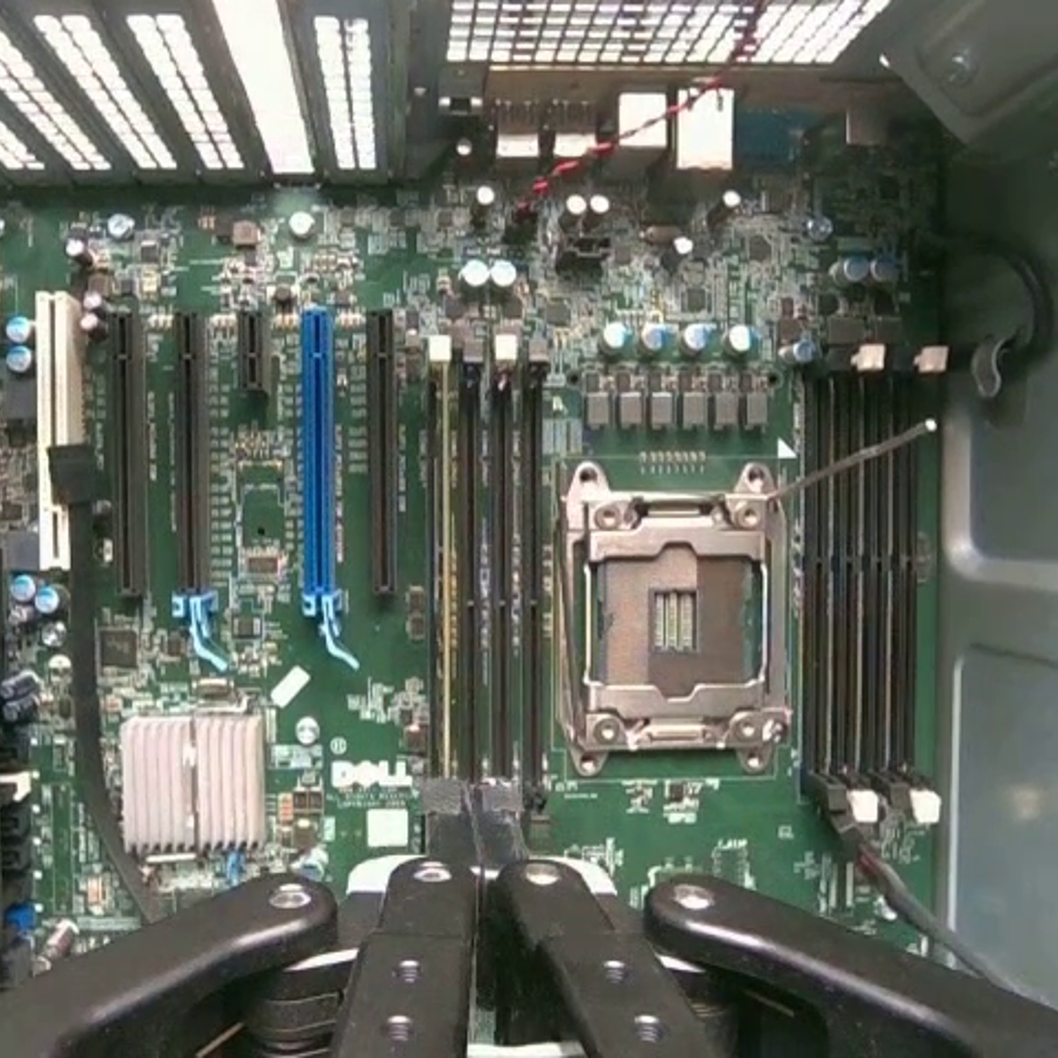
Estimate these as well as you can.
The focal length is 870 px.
object width the finned silver heatsink at pixel column 190, row 770	0.045 meters.
